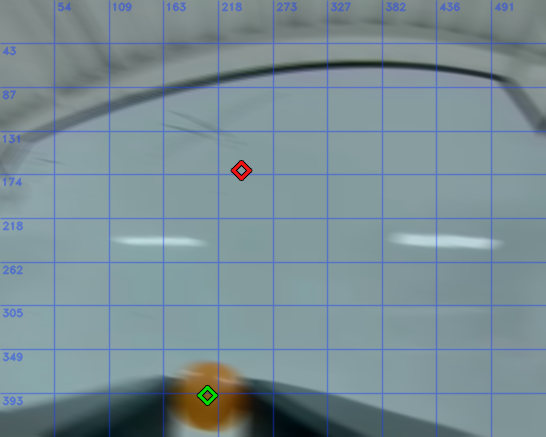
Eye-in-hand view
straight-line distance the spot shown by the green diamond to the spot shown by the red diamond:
28 cm
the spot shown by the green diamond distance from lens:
9 cm
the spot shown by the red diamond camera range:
33 cm
